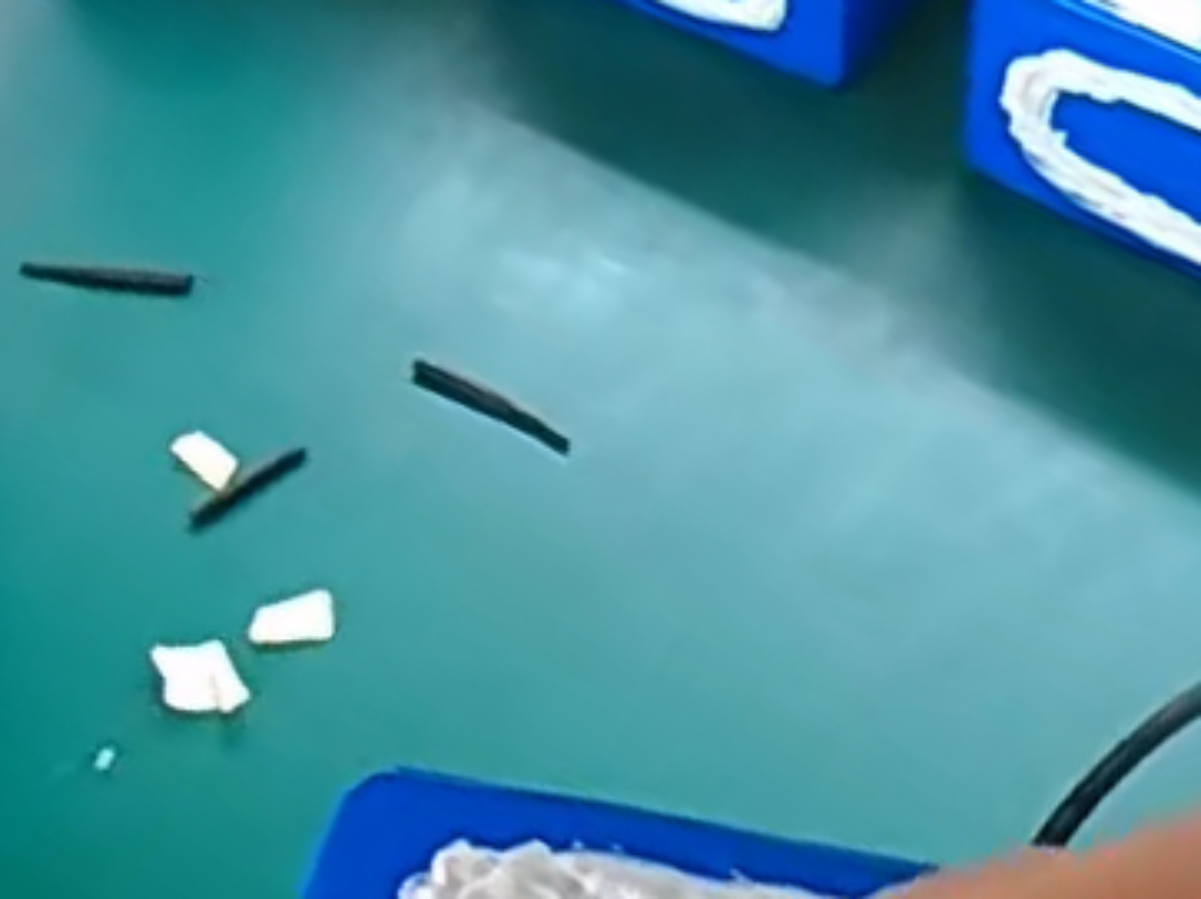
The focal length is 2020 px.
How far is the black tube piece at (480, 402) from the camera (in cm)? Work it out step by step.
Opposite edges: (410, 368), (570, 445)
Real span ≈ 4.8 cm
Apparent span = √((570 - 410)² + (445 - 368)²) = 178 px
Distance from the camera = focal length · real span / apparent span = 2020 · 4.8 / 178 = 54.5 cm
